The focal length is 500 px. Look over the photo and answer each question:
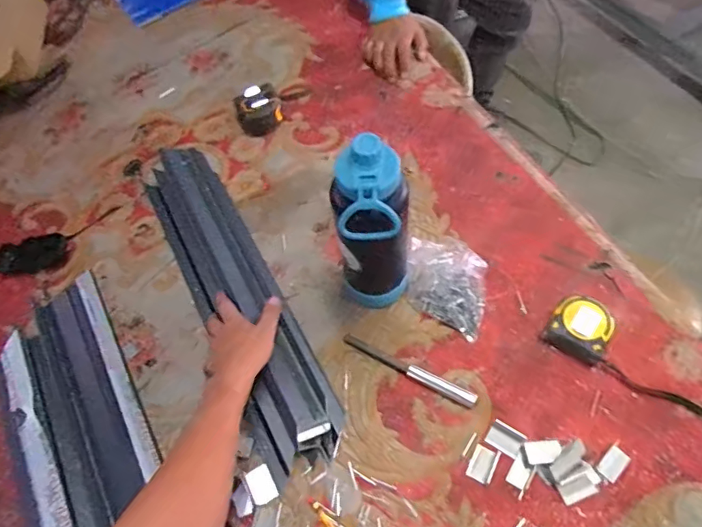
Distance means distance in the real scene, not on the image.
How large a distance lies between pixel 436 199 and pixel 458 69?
0.356 m

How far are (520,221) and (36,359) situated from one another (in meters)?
0.734

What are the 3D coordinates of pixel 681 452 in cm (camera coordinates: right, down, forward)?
(40.4, 23.1, 61.3)

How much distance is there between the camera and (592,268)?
0.726m

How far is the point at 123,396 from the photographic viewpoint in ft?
2.249

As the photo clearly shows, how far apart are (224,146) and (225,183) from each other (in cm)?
8.5

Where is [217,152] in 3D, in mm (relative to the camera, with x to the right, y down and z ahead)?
(-242, -201, 902)

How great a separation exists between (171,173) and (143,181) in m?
0.091

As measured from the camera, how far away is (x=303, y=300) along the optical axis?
0.754 m

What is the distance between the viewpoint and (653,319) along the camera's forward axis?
0.688 meters

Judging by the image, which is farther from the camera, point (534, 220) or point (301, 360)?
point (534, 220)

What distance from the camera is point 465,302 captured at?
0.706 metres

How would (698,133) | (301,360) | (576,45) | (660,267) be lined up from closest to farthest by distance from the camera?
(301,360) < (660,267) < (698,133) < (576,45)

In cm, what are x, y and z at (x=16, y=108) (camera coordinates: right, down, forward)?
(-65.2, -30.2, 96.7)

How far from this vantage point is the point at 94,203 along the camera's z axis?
34.16 inches

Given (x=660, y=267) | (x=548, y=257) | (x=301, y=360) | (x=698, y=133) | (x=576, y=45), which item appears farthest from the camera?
(x=576, y=45)

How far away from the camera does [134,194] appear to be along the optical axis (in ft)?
2.845

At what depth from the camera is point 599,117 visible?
1.919 meters

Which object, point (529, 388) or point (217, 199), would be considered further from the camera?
point (217, 199)

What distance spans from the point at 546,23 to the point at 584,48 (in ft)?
0.641

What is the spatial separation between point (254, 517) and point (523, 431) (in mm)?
352

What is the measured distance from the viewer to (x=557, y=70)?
1992 mm

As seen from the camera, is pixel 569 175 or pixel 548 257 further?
pixel 569 175
